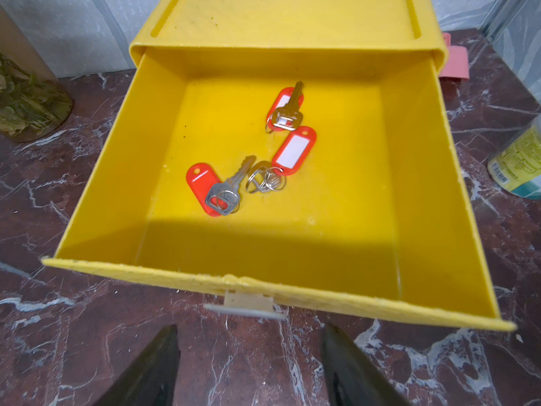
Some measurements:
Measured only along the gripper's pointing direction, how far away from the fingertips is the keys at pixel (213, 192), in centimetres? 9.7 centimetres
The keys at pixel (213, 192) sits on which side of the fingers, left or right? Left
